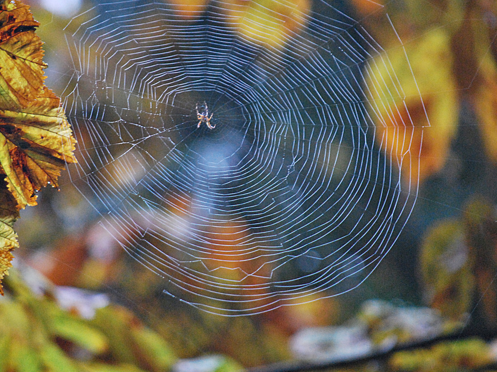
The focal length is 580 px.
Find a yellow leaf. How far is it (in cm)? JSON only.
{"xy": [415, 104], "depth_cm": 50.2}
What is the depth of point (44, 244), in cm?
65.8
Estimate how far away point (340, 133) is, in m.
0.589
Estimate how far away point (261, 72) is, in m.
0.542
